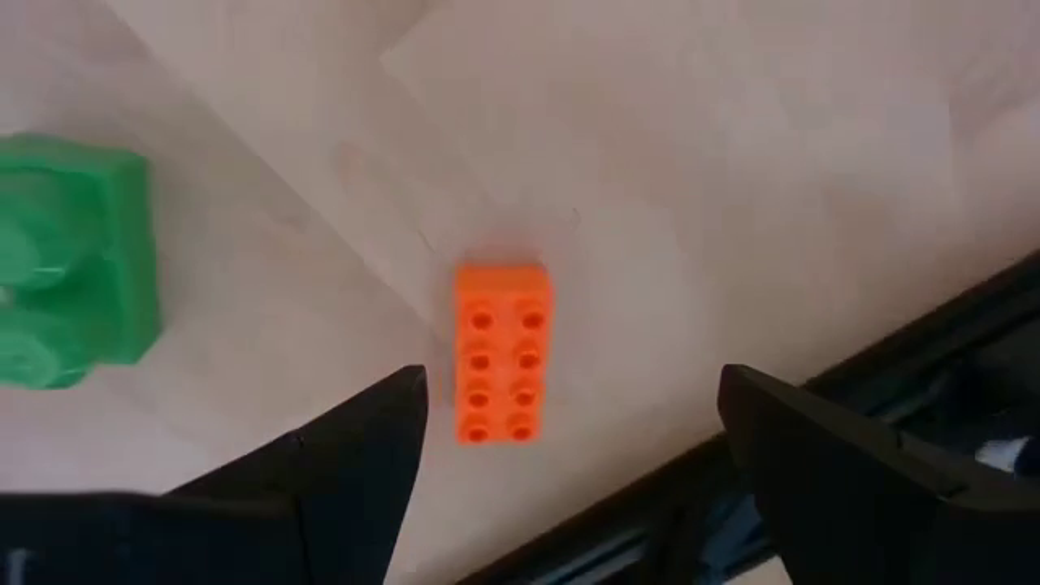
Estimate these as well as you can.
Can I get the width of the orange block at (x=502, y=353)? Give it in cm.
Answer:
3.1 cm
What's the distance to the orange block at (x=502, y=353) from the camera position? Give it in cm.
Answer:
17.6 cm
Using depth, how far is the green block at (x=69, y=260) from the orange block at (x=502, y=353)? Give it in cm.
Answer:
12.2 cm
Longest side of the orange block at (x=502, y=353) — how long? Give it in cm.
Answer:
6.5 cm
